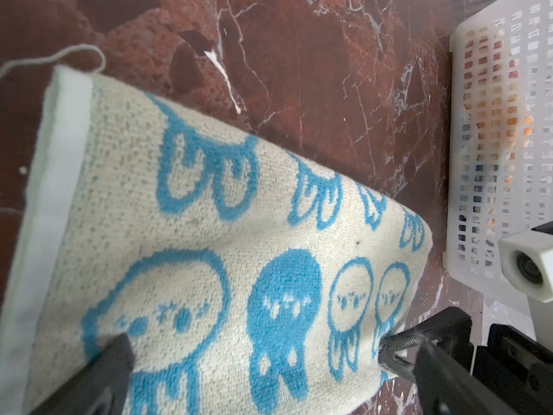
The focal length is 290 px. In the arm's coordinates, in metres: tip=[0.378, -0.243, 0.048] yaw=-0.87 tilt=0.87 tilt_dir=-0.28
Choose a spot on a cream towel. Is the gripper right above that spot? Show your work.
Cream towel: pixel (194, 241)
Going straight down, the gripper lands at: (215, 330)
Offset right in the picture: about -0.010 m
Offset up in the picture: about 0.035 m
Picture right, in the arm's axes = (cos(yaw), sin(yaw)) = (cos(-0.87), sin(-0.87)) = (0.645, -0.764)
Picture up, in the arm's axes = (-sin(yaw), cos(yaw)) = (0.764, 0.645)
Move = offset right * picture right + offset up * picture up = -0.010 * (0.645, -0.764) + 0.035 * (0.764, 0.645) = (0.020, 0.030) m
Target = tip + move = (0.378, -0.243) + (0.020, 0.030) = (0.398, -0.213) m
Distance to move = sqrt(0.020^2 + 0.030^2) = 0.036 m
Lined up (within 0.02 m)? 0.036 >= 0.02, so no
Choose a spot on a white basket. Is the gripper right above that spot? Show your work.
White basket: pixel (517, 46)
Going straight down, the gripper lands at: (215, 330)
Offset right in the picture: about 0.304 m
Offset up in the picture: about 0.178 m
Picture right, in the arm's axes = (cos(yaw), sin(yaw)) = (cos(-0.87), sin(-0.87)) = (0.645, -0.764)
Picture up, in the arm's axes = (-sin(yaw), cos(yaw)) = (0.764, 0.645)
Move = offset right * picture right + offset up * picture up = 0.304 * (0.645, -0.764) + 0.178 * (0.764, 0.645) = (0.332, -0.117) m
Target = tip + move = (0.378, -0.243) + (0.332, -0.117) = (0.710, -0.360) m
Distance to move = sqrt(0.332^2 + (-0.117)^2) = 0.352 m
Lined up (within 0.02 m)? 0.352 >= 0.02, so no
